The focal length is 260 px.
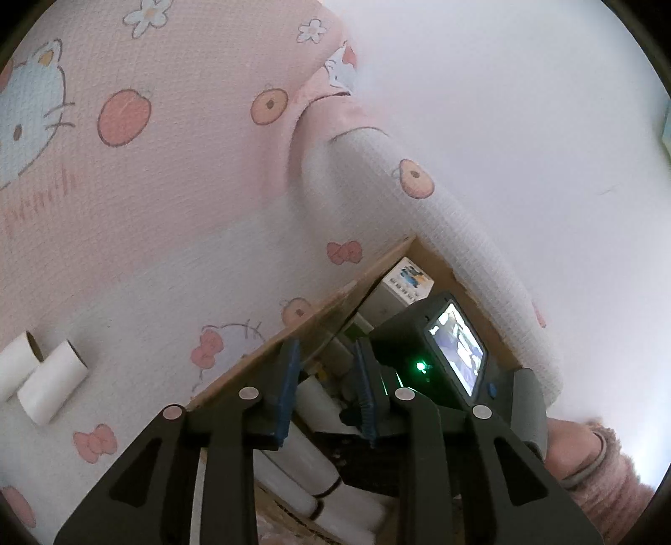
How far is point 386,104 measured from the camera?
355 millimetres

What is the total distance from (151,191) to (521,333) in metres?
0.501

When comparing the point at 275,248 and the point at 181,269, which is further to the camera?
the point at 275,248

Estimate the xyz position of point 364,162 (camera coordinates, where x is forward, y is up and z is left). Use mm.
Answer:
(310, 152, -41)

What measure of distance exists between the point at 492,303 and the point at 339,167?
0.893 feet

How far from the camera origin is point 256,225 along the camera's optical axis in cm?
36.6

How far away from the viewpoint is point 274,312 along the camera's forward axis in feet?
1.115

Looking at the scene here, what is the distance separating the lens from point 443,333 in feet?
0.436

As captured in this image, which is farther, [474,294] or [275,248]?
[275,248]

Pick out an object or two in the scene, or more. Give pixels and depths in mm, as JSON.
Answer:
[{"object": "blanket", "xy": [168, 210], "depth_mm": 262}]

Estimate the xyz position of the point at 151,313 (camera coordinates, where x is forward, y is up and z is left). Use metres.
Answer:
(0.247, -0.040, 0.214)

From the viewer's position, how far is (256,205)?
35.8cm

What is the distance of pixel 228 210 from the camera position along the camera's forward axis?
1.101 feet

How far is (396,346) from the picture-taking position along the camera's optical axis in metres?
0.122

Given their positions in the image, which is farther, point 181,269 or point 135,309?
point 181,269

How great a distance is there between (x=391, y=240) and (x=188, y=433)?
30.2cm

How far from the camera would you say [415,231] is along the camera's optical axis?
306mm

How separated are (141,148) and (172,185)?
0.066 meters
